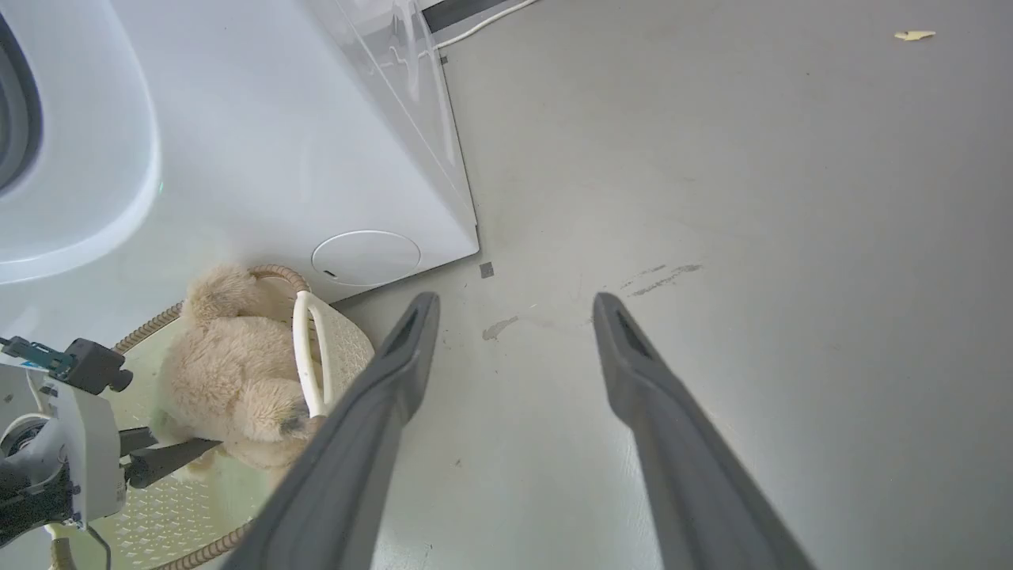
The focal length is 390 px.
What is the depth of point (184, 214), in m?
0.314
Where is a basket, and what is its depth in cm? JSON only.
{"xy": [344, 349], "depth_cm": 37.3}
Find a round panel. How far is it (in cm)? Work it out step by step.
Location: (365, 256)
Edges: (314, 270), (418, 247)
Apparent size = √((418 - 314)² + (270 - 247)²) = 107 px
True size ≈ 11.6 cm
Depth = focal length × true size / apparent size = 390 × 11.6 / 107 = 42.3 cm
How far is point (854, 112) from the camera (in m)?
0.435
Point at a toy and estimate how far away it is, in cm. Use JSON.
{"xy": [229, 371], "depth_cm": 30.7}
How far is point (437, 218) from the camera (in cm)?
39.3
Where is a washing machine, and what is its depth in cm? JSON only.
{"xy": [278, 142], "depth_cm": 27.7}
